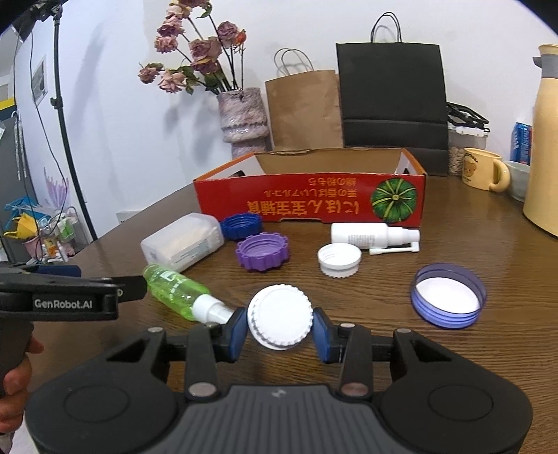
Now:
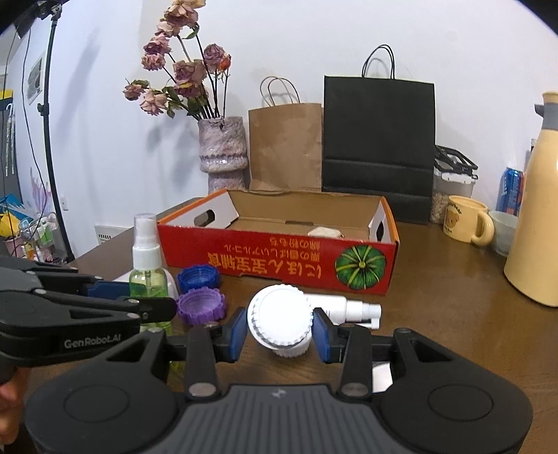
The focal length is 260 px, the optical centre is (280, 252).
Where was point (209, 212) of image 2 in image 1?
[240, 172]
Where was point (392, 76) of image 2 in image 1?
[399, 40]
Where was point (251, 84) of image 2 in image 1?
[265, 58]
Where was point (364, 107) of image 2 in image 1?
[377, 69]
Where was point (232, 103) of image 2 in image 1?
[248, 76]
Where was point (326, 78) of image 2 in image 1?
[338, 45]
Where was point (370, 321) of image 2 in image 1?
[410, 245]
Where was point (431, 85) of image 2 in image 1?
[437, 45]
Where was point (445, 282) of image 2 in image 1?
[471, 218]
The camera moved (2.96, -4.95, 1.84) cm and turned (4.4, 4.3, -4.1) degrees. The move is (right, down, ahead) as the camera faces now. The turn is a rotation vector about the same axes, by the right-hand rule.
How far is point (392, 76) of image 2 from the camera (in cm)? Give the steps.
Match in image 1: (399, 40)
Lens distortion: too large to triangulate
Estimated depth ≈ 49.6 cm
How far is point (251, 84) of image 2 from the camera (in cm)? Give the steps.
Match in image 1: (265, 58)
Lens distortion: too large to triangulate
Estimated depth ≈ 63.2 cm
